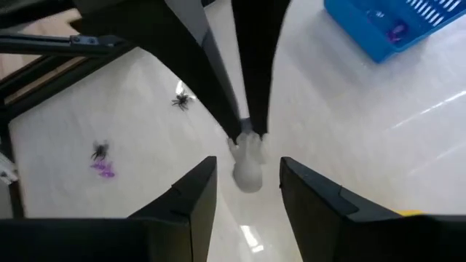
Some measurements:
the blue basket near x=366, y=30 offset from fingertips (meters) = right by 0.153, up by 0.070, forward by 0.213
end effector tip to the black spider near x=100, y=148 distance (meters) = 0.312
